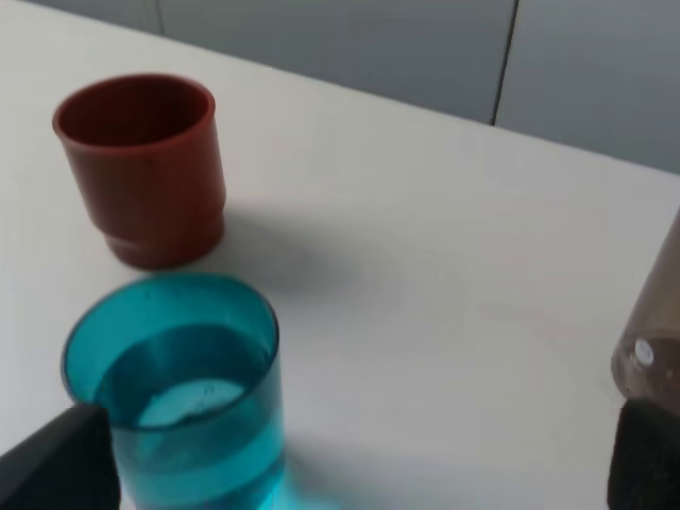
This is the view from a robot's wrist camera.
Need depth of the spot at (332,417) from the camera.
29.9 centimetres.
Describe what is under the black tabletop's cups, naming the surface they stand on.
The tabletop the cups stand on is white, not black.
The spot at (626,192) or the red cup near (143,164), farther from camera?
The spot at (626,192).
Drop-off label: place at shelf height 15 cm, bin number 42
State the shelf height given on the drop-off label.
The shelf height on the label is 15 cm.
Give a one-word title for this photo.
Cups
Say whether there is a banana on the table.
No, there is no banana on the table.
